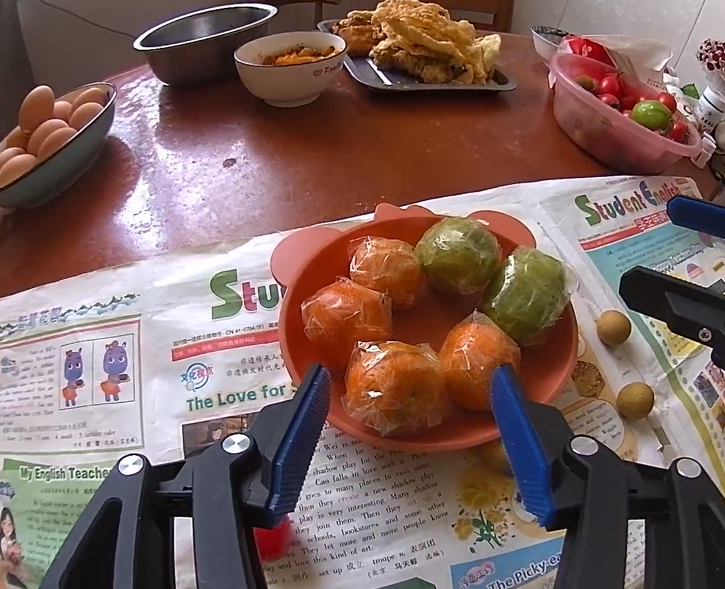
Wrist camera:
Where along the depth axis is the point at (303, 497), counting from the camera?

Estimated at 15.4 cm.

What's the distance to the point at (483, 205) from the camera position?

Depth: 26.6 cm.

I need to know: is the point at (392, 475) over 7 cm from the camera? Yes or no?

Yes.

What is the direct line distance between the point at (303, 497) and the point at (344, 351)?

Close to 7.3 cm.

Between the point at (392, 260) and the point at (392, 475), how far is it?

roughly 10.6 cm

